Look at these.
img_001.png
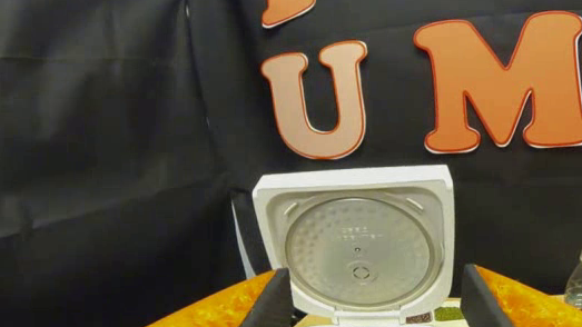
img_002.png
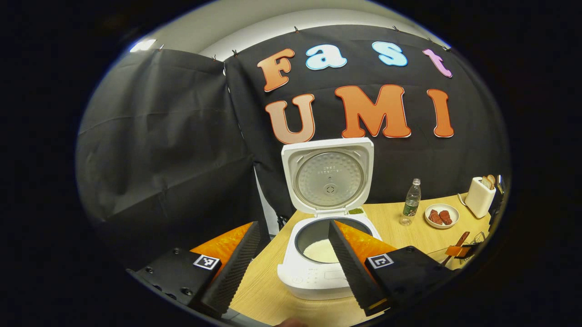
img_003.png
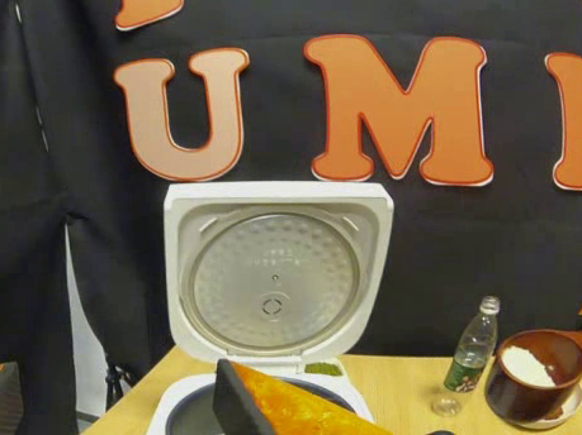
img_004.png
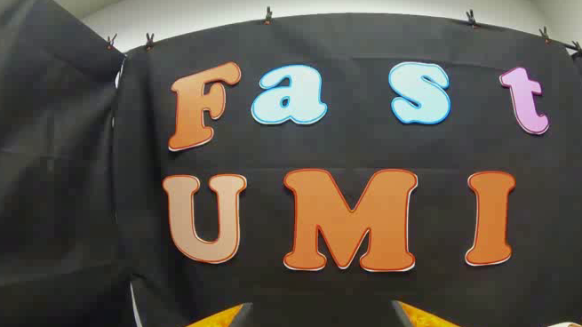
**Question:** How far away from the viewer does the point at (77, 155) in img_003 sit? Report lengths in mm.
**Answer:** 932

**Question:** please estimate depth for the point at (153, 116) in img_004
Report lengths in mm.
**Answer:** 1024

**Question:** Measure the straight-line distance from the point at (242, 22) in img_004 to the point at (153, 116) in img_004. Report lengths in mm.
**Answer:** 556

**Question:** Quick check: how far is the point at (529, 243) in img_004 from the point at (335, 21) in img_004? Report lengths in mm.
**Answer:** 999

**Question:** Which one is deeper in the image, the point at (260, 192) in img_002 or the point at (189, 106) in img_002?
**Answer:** point at (260, 192) in img_002

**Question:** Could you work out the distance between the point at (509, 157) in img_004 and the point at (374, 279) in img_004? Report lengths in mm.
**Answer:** 532

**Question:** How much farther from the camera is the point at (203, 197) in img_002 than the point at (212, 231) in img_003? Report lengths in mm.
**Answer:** 215

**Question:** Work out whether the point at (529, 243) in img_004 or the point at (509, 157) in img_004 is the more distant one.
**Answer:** point at (509, 157) in img_004

